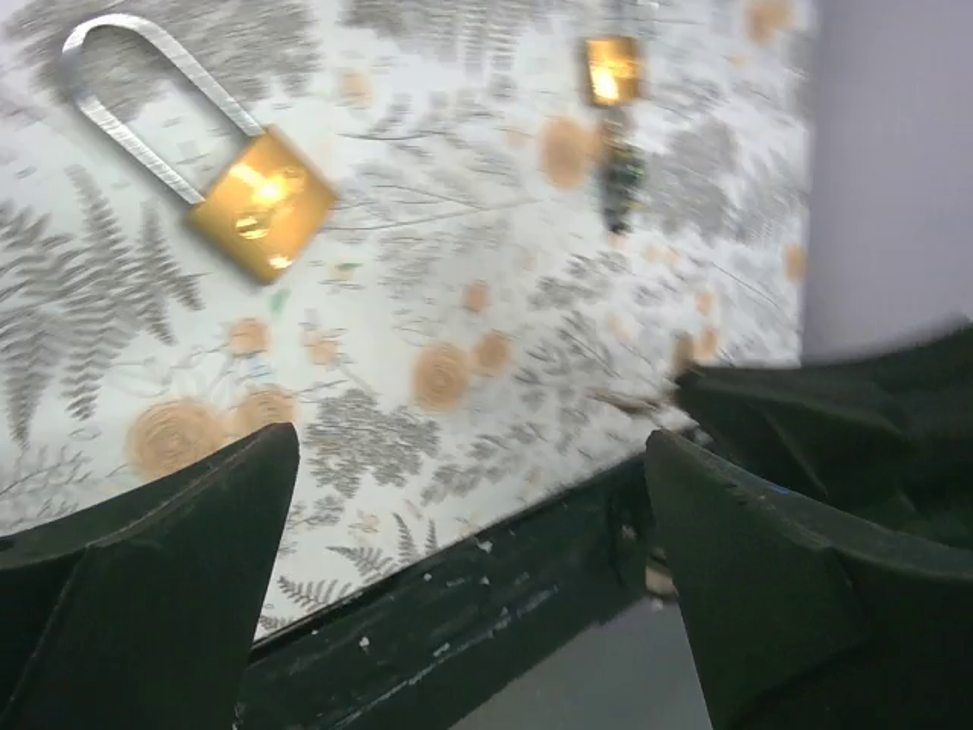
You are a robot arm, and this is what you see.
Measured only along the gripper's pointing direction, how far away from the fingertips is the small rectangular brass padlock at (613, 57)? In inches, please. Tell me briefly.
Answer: 12.9 inches more.
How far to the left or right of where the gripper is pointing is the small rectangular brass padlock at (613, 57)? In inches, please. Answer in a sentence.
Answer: I'd say 3.6 inches to the right.
